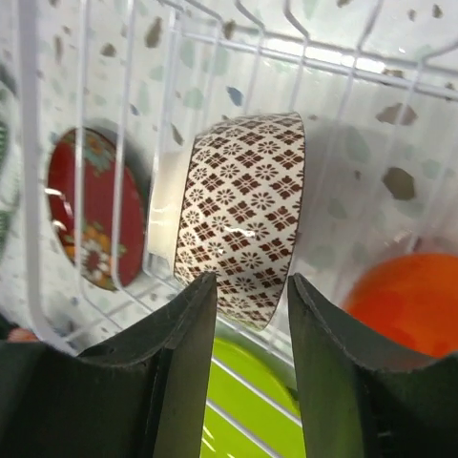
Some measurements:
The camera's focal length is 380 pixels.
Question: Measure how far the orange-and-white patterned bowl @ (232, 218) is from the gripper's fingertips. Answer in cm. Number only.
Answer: 2.5

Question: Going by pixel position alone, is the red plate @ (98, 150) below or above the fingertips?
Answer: above

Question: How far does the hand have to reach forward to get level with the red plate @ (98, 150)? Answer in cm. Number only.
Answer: 19.9

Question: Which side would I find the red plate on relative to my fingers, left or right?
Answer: left

